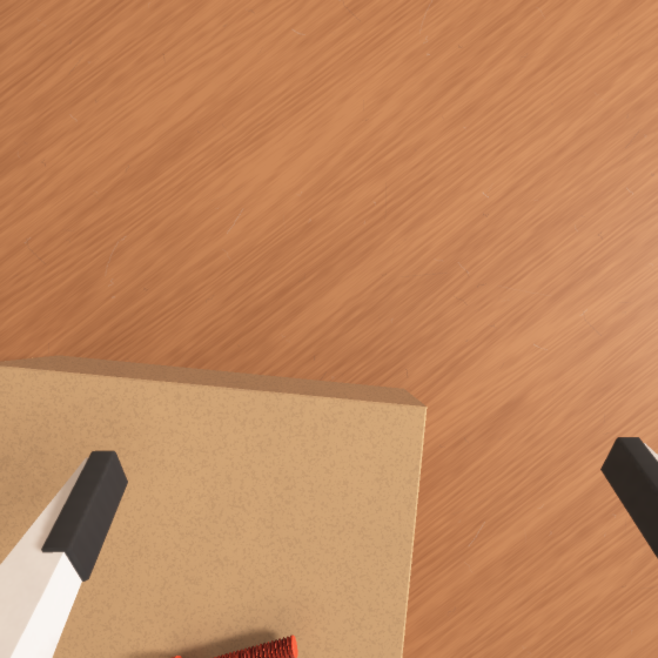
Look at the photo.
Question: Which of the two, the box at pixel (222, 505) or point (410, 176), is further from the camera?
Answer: Point (410, 176), by depth.

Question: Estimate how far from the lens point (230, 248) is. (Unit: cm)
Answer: Estimated at 23.9 centimetres.

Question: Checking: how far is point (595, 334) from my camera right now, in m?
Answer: Point (595, 334) sits about 0.240 metres away.

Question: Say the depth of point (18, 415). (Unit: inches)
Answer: Point (18, 415) sits about 7.2 inches away.

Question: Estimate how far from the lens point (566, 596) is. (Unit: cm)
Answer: About 24.1 centimetres.

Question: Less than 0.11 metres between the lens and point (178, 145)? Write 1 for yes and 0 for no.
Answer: 0

